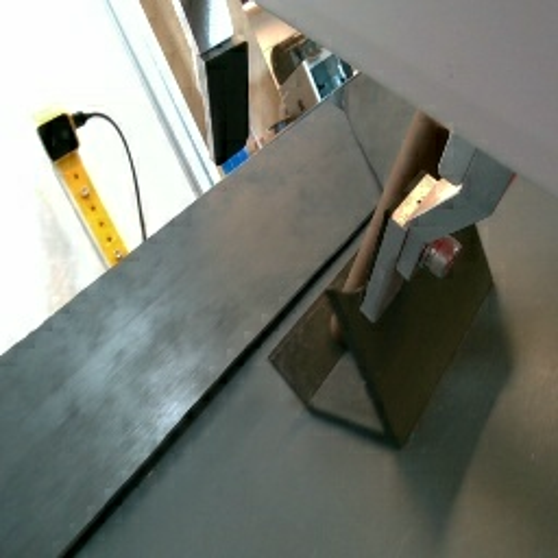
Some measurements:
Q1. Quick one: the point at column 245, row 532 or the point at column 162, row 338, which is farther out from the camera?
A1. point at column 162, row 338

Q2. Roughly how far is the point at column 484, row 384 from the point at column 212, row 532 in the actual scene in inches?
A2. 6.7

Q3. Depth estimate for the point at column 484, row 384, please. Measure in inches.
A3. 6.8

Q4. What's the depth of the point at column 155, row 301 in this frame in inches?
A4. 16.3

